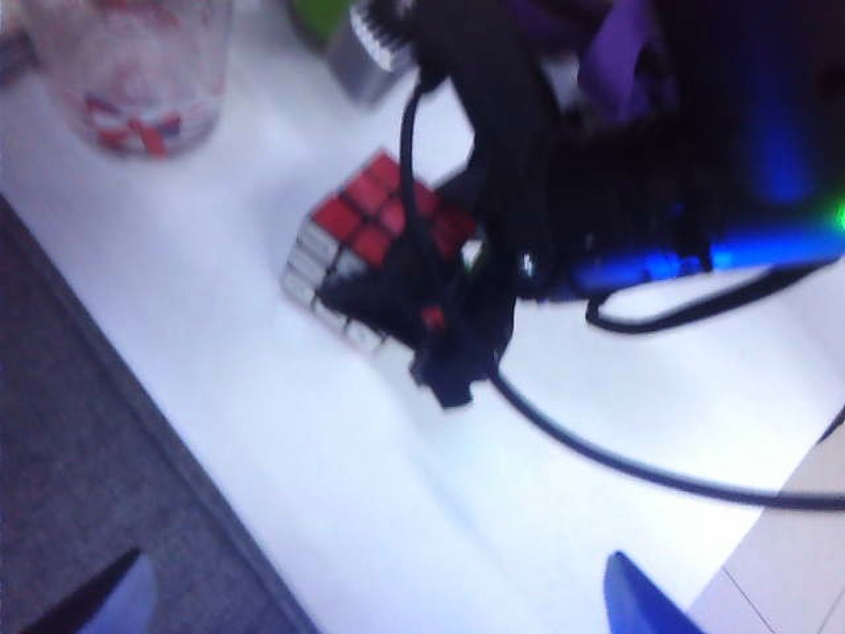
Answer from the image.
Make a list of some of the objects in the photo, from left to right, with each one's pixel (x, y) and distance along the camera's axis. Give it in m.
1. clear drinking glass: [131, 77], 0.233 m
2. purple object: [608, 74], 0.342 m

